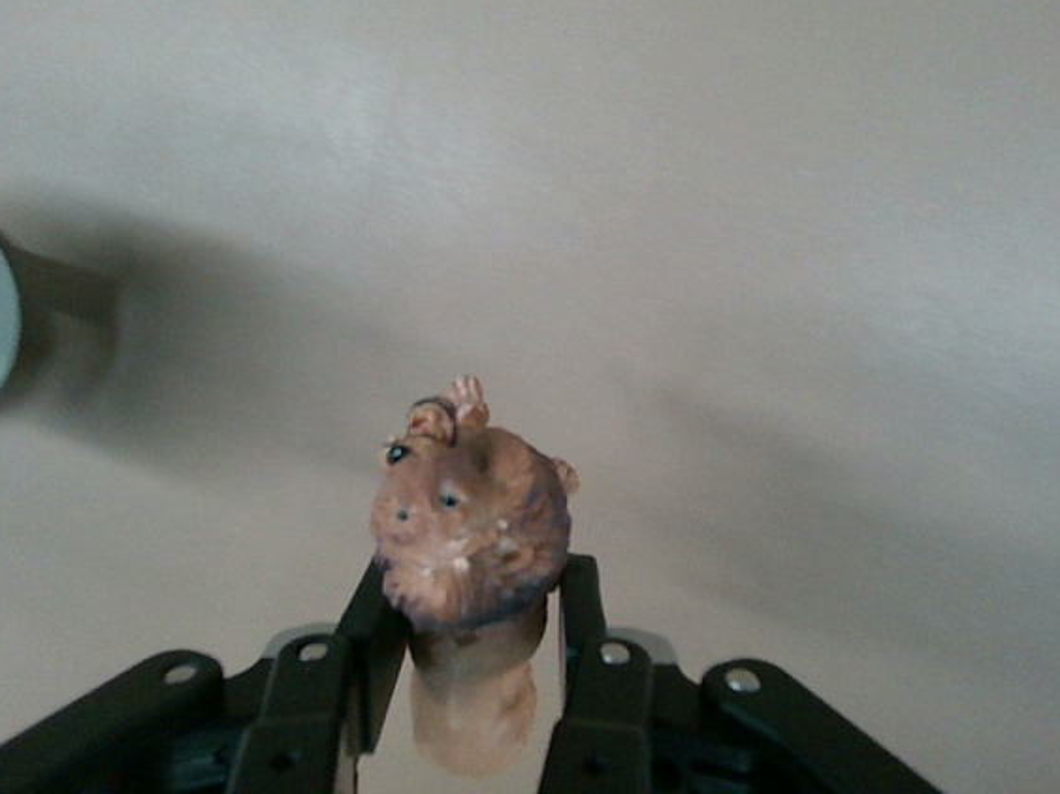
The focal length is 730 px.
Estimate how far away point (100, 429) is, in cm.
35.6
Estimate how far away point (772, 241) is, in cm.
29.1
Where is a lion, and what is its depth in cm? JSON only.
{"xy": [469, 540], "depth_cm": 11.4}
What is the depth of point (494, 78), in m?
0.301
